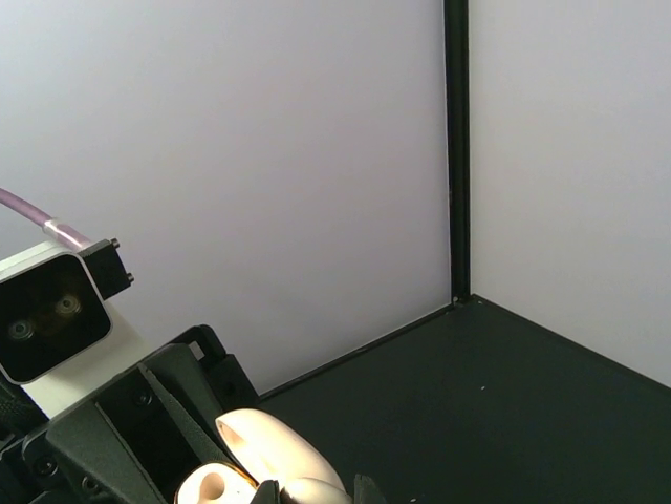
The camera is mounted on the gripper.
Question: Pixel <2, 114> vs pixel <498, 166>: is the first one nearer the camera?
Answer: yes

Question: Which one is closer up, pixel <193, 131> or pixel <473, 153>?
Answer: pixel <193, 131>

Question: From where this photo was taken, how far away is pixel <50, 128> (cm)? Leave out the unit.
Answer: 53.2

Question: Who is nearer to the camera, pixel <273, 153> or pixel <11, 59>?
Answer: pixel <11, 59>

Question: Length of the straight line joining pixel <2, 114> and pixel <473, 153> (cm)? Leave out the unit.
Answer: 73.6

